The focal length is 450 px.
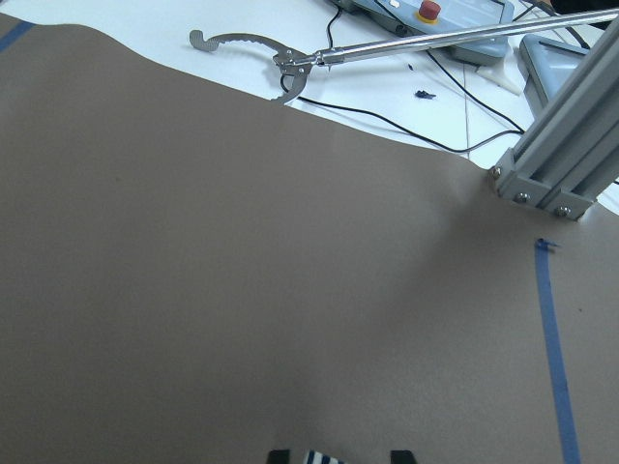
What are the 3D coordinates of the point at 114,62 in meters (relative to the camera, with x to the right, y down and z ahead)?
(-0.143, -0.126, 0.328)

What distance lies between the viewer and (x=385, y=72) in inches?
23.88

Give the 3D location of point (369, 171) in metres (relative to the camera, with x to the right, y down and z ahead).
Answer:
(0.043, -0.045, 0.324)

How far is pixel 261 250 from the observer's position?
262mm

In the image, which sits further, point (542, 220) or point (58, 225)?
point (542, 220)

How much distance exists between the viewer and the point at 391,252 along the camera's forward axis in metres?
0.283

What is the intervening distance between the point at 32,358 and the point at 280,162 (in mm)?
182

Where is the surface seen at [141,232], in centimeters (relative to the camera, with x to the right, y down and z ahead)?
(-9.4, -0.1, 25.0)

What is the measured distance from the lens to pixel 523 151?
32.3 centimetres

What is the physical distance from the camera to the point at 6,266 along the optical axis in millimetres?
221

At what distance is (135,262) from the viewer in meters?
0.239

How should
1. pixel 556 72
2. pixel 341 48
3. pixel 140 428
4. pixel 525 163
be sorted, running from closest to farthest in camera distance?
pixel 140 428 → pixel 525 163 → pixel 341 48 → pixel 556 72

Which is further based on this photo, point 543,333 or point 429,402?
point 543,333

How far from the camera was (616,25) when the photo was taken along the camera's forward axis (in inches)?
10.01

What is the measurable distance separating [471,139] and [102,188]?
0.451 meters

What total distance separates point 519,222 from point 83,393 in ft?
0.963

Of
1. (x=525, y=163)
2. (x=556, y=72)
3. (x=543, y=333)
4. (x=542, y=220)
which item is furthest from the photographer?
(x=556, y=72)

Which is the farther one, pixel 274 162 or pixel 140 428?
pixel 274 162

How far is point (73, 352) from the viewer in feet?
0.673

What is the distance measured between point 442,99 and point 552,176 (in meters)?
0.322

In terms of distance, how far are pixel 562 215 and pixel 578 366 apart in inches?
4.79

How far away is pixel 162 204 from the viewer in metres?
0.265

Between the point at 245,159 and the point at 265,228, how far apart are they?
0.058 metres
